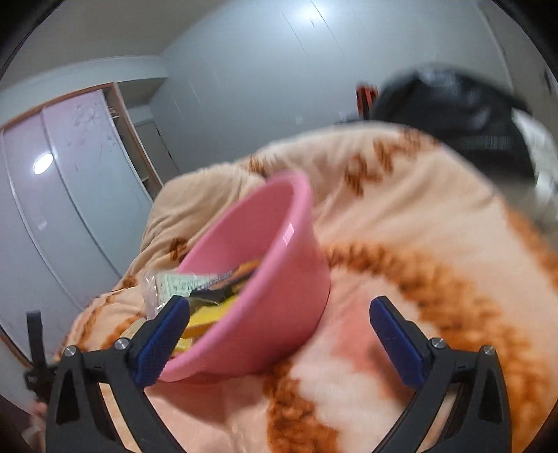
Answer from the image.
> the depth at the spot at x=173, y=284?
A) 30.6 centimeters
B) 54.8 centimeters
A
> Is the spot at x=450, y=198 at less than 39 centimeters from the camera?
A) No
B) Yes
B
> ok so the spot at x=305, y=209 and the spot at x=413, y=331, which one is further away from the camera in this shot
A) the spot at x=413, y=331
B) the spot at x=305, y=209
B
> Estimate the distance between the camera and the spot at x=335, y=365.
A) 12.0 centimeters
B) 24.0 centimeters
A
